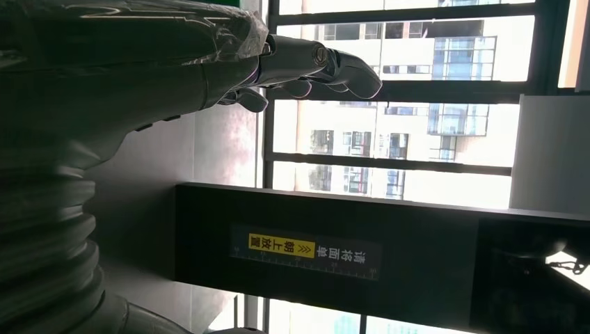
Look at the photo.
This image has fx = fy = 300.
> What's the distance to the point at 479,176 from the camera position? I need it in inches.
90.4
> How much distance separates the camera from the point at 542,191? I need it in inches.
76.7
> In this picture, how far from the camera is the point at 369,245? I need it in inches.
14.2
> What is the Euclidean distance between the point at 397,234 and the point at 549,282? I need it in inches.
6.3
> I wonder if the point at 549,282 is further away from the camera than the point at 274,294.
No.
